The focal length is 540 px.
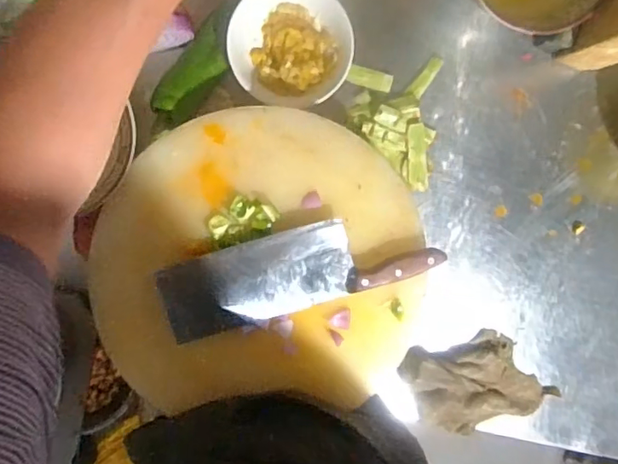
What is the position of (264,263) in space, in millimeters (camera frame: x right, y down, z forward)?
(-52, 37, 634)

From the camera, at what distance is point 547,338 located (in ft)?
2.612

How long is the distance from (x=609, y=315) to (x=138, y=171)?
0.697m

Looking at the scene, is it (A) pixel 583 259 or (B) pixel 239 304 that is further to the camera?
(A) pixel 583 259

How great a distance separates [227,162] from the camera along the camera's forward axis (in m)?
0.621

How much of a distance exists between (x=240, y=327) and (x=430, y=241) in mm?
283

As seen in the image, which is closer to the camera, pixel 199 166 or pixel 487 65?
pixel 199 166

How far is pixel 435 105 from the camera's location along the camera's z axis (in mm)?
711

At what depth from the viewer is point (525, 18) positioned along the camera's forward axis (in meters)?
0.671

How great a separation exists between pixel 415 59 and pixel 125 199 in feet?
1.355

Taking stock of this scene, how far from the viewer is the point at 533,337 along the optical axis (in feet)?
2.588

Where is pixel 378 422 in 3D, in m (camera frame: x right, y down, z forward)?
(0.084, 0.232, 0.667)

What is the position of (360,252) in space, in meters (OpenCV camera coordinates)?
(0.061, 0.023, 0.651)

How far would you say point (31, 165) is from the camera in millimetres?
324

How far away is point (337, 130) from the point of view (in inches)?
24.93

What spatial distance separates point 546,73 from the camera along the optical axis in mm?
741

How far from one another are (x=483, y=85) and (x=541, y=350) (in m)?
0.388

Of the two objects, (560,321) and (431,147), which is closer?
(431,147)

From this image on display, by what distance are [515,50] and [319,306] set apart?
1.418ft

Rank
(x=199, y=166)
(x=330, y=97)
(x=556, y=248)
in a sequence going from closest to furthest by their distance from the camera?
(x=199, y=166) < (x=330, y=97) < (x=556, y=248)

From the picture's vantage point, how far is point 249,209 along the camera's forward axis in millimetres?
632

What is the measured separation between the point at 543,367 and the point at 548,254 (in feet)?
0.545

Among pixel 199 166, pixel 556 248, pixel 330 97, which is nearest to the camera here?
pixel 199 166
